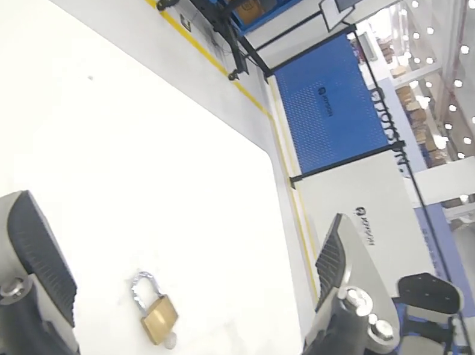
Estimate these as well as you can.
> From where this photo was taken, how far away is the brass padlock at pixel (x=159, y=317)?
Maybe 32.2 centimetres.
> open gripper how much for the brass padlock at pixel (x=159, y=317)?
I'd say 3.6 centimetres.
